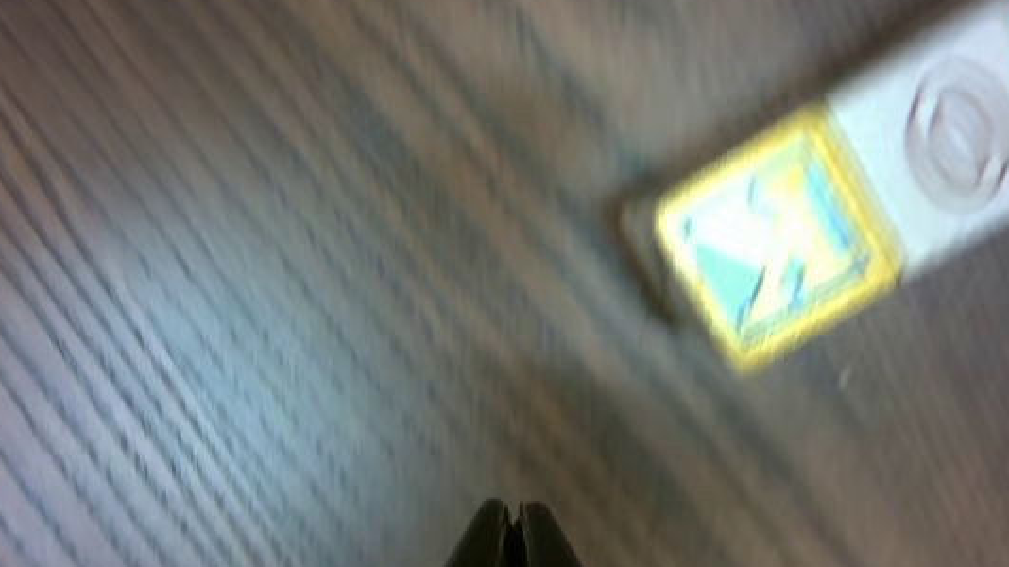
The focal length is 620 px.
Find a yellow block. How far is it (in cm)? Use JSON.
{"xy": [773, 233], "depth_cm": 9.4}
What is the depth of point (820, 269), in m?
0.09
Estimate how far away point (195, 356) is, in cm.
13.0
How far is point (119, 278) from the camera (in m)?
0.13
